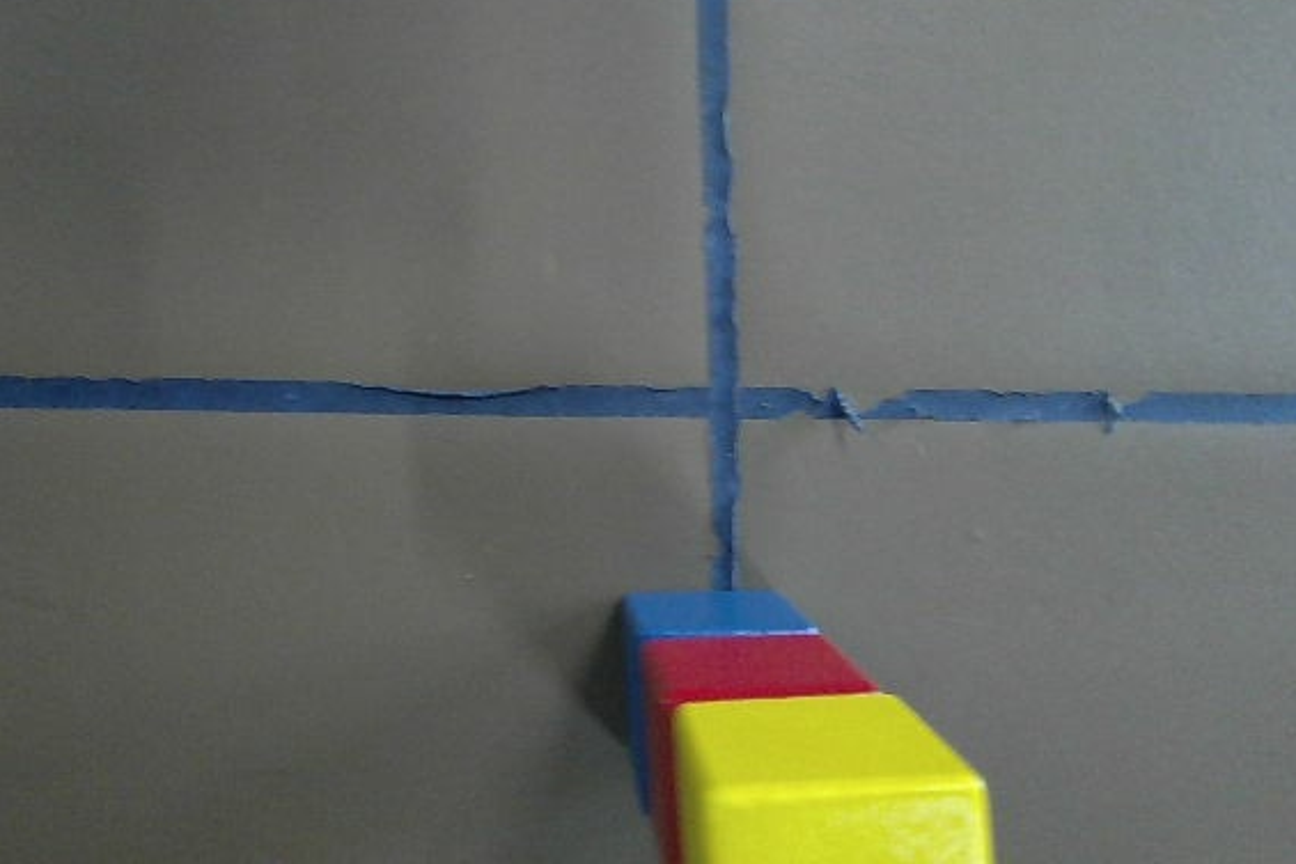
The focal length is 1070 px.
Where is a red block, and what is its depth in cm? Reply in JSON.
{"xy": [684, 670], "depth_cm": 24.7}
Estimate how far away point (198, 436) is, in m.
0.326
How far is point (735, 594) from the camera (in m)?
0.325
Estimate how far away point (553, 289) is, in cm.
33.4
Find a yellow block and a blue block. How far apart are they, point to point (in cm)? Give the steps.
Yellow block: at (806, 778), depth ≈ 18.7 cm
Blue block: at (746, 610), depth ≈ 30.5 cm
Gap across the image ≈ 0.8 cm
Depth gap = 30.5 − 18.7 = 11.8 cm
Straight-line distance = √(gap across the image² + depth gap²) = √(0.8² + 11.8²) = 11.8 cm
